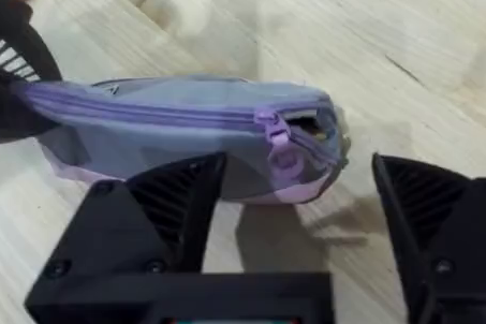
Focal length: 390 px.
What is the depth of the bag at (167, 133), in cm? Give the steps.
Real size ≈ 16.6 cm
Edge pixels: (60, 124), (342, 149)
Size in the image = √((342 − 60)² + (149 − 124)²) = 283 px
Depth = focal length × real size ÷ size in the image = 390 × 16.6 ÷ 283 = 22.9 cm
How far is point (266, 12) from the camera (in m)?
0.313
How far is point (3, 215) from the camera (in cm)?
32.6
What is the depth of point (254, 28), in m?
0.312
